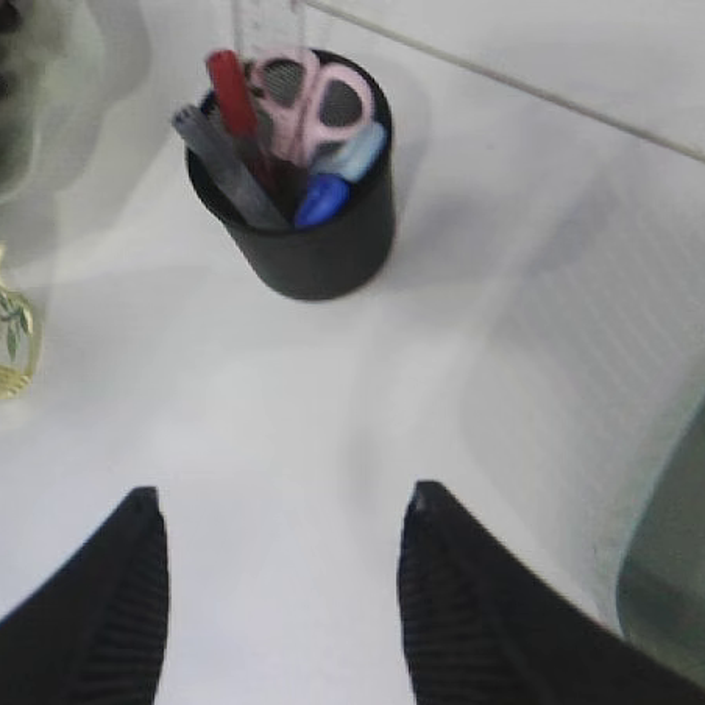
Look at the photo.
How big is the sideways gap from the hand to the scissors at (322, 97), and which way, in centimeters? Right by 2.2 centimeters.
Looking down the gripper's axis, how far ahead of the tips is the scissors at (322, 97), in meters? 0.220 meters.
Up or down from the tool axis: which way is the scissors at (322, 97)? Up.
